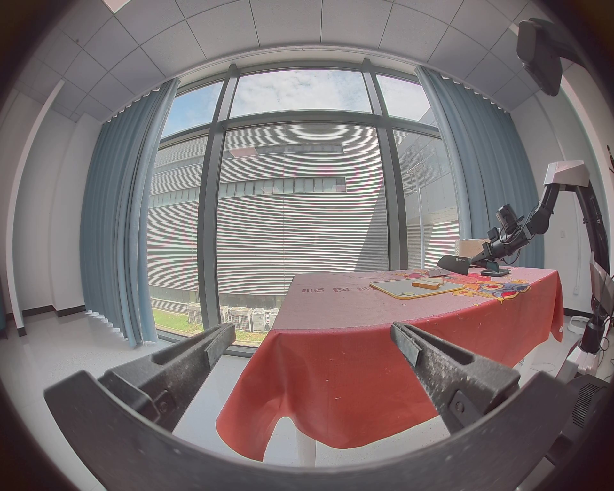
What's the distance from my viewpoint to pixel x=362, y=217?
(A) 11.30 meters
(B) 5.44 meters
(C) 1.26 meters
(D) 2.62 meters
(C) 1.26 meters

Depth reading at pixel x=358, y=102?
(A) 4.67 meters
(B) 3.01 meters
(C) 1.25 meters
(D) 1.94 meters
(C) 1.25 meters

How distant is pixel x=403, y=257 from pixel x=453, y=215?
(A) 2.27 meters
(B) 0.44 meters
(C) 0.75 meters
(D) 1.31 meters
(C) 0.75 meters

Is pixel x=403, y=257 nearer than 0.6 meters to the camera or not?
(A) Yes
(B) No
(B) No

